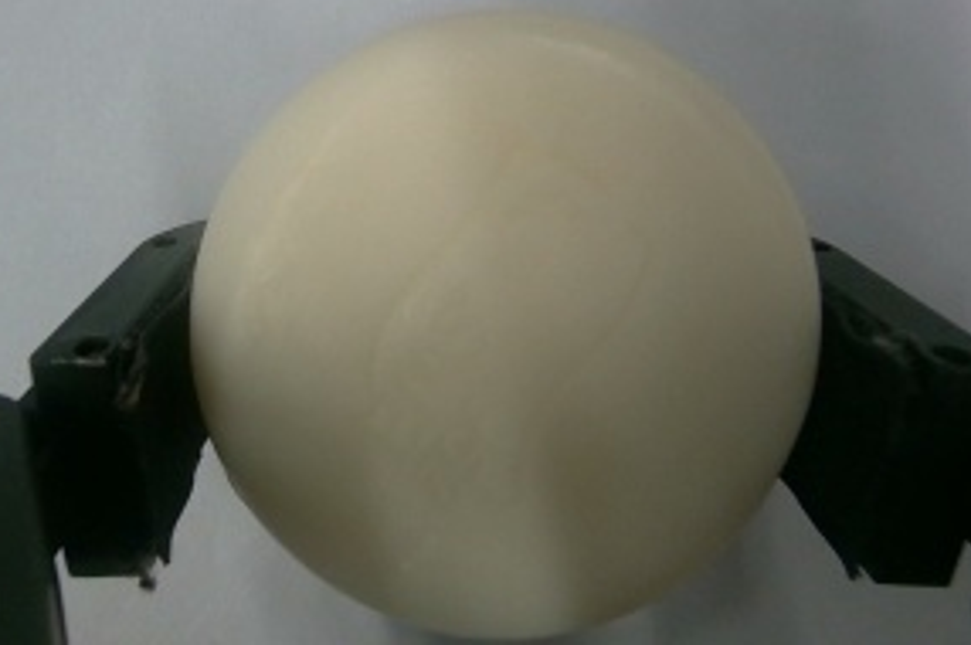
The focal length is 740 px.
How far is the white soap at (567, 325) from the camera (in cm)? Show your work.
Physical size ≈ 5.6 cm
Opposite edges: (195, 325), (816, 325)
Size in the image = 816 - 195 = 621 px
Depth = focal length · physical size / size in the image = 740 · 5.6 / 621 = 6.7 cm
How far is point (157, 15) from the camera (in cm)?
10.9
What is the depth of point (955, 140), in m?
0.106
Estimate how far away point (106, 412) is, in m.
0.062
